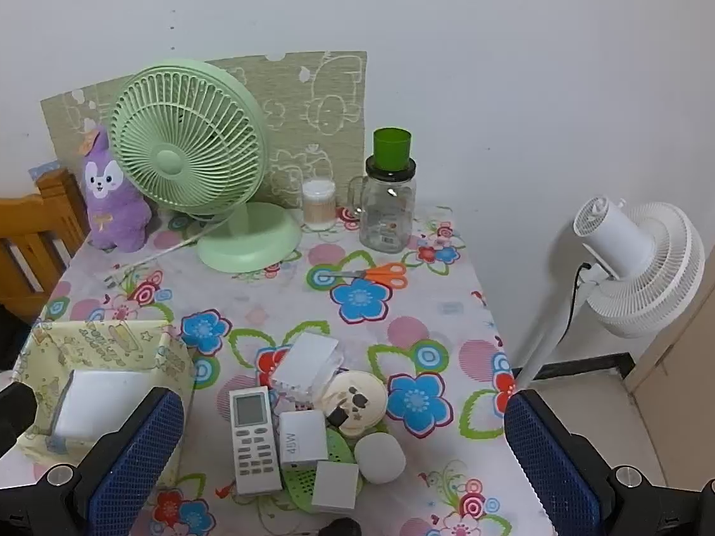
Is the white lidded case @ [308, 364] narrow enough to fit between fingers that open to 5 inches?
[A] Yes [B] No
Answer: [A]
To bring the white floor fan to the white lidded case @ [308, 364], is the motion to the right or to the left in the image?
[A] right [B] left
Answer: [B]
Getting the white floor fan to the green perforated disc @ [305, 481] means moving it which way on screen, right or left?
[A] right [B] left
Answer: [B]
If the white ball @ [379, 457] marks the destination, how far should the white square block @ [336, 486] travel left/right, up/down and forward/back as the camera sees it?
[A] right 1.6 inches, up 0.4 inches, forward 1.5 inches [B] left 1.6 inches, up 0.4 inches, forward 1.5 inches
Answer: [A]
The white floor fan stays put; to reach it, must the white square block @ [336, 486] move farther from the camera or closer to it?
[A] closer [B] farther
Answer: [B]
